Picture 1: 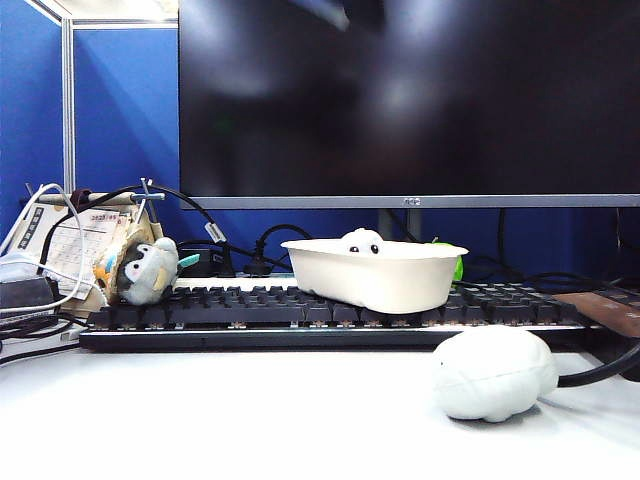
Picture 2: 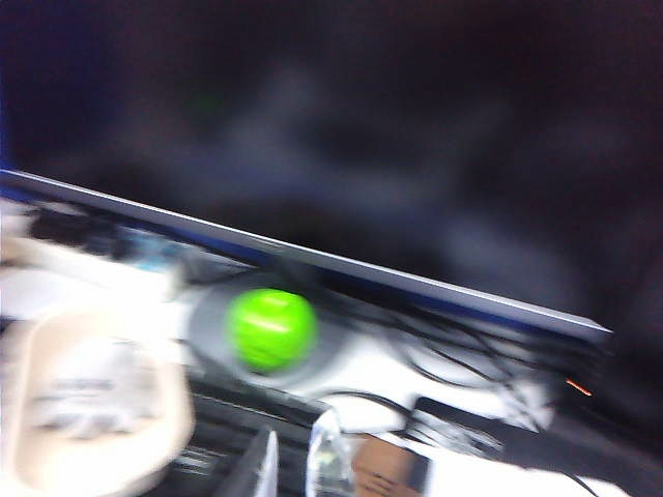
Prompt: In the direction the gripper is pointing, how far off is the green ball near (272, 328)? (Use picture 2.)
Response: 27.6 cm

